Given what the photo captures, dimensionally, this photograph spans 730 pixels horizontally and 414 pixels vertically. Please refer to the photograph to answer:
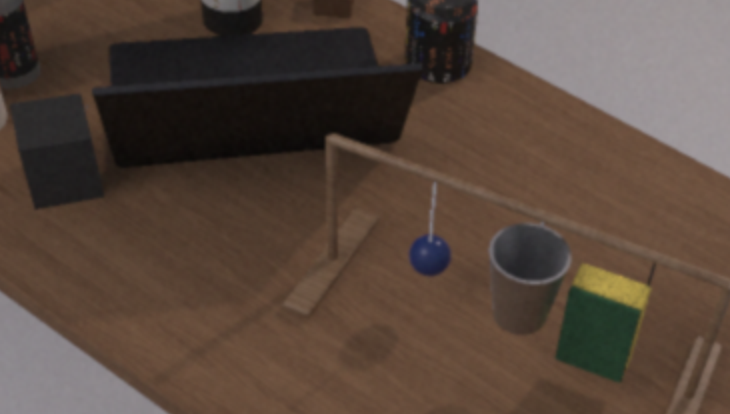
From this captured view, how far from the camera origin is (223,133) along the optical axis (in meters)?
1.29

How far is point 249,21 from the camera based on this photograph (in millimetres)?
1514

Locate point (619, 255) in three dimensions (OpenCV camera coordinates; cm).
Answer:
(28.2, 5.3, 126.3)

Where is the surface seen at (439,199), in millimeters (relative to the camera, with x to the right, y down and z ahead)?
(85, -9, 1322)

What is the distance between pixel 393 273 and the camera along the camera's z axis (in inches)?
48.83

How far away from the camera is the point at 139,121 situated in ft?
4.03

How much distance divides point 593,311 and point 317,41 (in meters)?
0.61

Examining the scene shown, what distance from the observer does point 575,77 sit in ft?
9.53

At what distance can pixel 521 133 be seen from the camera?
1.41 m

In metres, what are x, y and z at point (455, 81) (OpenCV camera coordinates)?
(0.114, -0.158, 1.463)

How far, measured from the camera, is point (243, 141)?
4.324 ft

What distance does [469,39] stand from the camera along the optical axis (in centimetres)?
143.0

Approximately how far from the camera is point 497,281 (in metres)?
1.04
